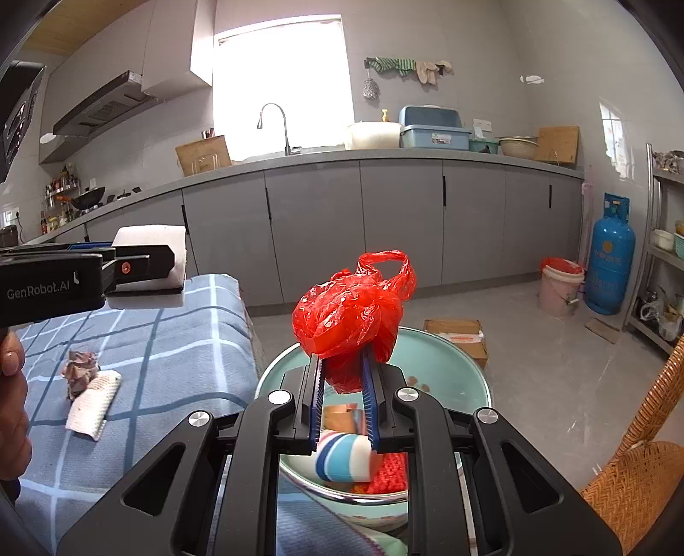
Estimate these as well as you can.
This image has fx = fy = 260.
What distance separates the crumpled red plastic bag at (351, 312) from the camera? Answer in centimeters. Answer in a sentence. -> The estimated depth of the crumpled red plastic bag at (351, 312) from the camera is 10.3 centimeters.
Camera distance of the mint-green basin at (444, 364)? Answer in centimeters. Answer in a sentence. -> The camera is separated from the mint-green basin at (444, 364) by 26.4 centimeters.
How much depth separates the striped cup at (342, 455) from the red liner at (562, 266)? Answer in centimeters. Answer in a sentence. -> Depth-wise, the red liner at (562, 266) exceeds the striped cup at (342, 455) by 76.9 centimeters.
Determine whether the cardboard box at (460, 337) is positioned at a distance of less than 40 centimeters from the camera. (Y/N) -> N.
depth from camera for the point at (162, 348)
Answer in centimeters. Answer in a sentence. -> The point at (162, 348) has a depth from the camera of 28.6 centimeters.
What's the straight distance from the striped cup at (342, 455) over to the cardboard box at (460, 337)? Answer in centimeters. Answer in a sentence. -> The actual distance between the striped cup at (342, 455) and the cardboard box at (460, 337) is close to 67.4 centimeters.
